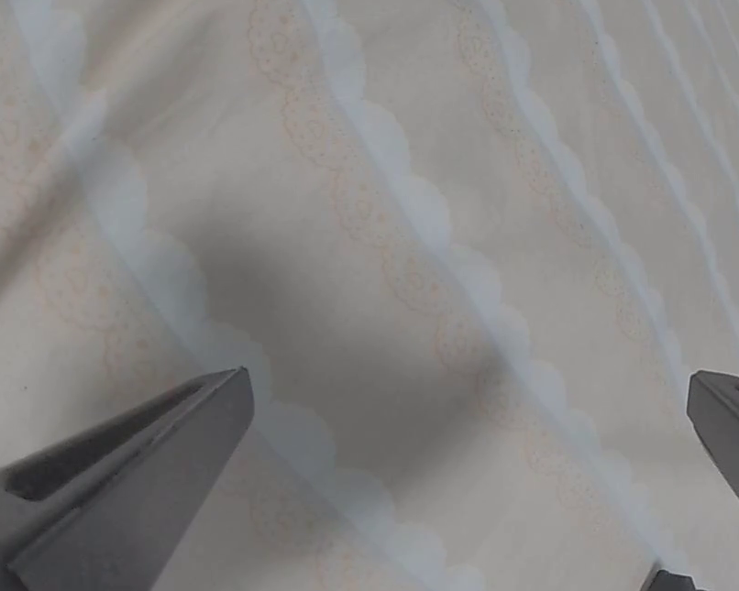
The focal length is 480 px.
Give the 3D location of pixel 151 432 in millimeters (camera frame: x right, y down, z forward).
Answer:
(-36, 24, 79)

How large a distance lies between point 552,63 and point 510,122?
0.046 meters

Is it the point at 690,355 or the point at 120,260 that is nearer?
the point at 120,260

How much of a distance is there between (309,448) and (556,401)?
0.099 m

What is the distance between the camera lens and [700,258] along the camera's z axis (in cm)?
24.3

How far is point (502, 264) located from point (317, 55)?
9.8cm

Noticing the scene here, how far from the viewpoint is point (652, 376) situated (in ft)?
0.704

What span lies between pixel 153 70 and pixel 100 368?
7.7cm

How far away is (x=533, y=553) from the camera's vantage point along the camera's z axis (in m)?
0.179

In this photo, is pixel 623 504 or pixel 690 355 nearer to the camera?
pixel 623 504

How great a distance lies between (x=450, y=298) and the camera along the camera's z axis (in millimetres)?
161

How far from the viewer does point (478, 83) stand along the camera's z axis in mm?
166

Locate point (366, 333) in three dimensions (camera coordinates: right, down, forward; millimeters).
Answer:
(-1, 11, 148)

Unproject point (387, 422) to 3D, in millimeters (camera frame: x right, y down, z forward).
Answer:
(5, 39, 151)

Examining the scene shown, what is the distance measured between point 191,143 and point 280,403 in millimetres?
74

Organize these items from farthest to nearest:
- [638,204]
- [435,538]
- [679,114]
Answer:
[679,114], [638,204], [435,538]

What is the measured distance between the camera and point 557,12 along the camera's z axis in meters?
0.188

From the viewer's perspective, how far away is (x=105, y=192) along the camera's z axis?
0.113m

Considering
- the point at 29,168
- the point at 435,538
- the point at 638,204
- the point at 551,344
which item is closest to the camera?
the point at 29,168

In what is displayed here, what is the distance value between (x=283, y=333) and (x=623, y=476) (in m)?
0.171

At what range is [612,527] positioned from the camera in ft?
0.659

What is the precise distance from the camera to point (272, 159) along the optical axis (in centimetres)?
13.3
